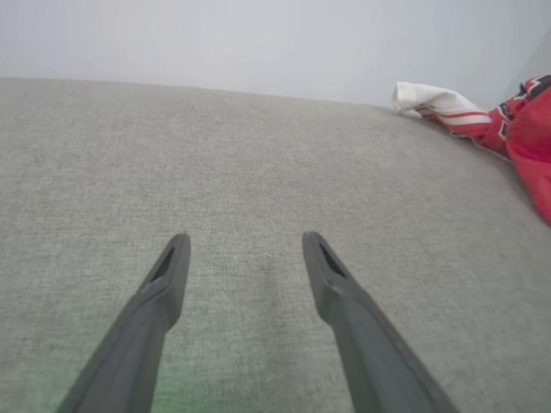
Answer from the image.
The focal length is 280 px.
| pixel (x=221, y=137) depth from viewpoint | 22.9 centimetres |
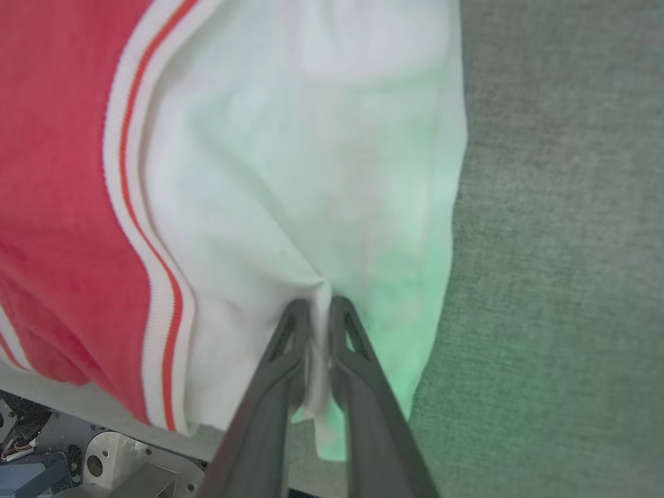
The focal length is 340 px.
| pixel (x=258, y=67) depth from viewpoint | 9.6 centimetres |
